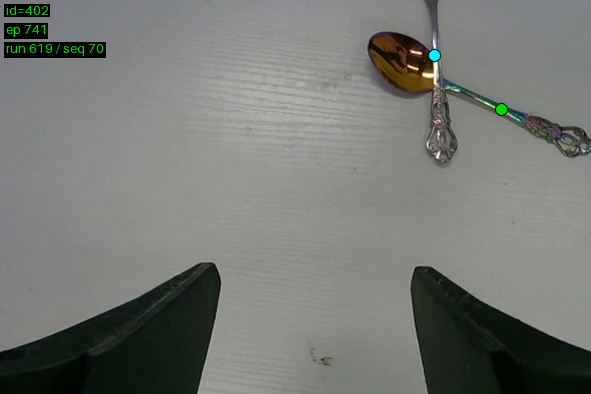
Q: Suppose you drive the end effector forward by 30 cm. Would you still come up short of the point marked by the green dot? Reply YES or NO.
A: NO
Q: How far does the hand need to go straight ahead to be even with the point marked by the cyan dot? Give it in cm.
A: 19.4 cm
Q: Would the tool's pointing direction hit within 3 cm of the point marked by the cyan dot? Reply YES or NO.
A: NO
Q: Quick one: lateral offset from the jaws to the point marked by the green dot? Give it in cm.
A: right 11.8 cm
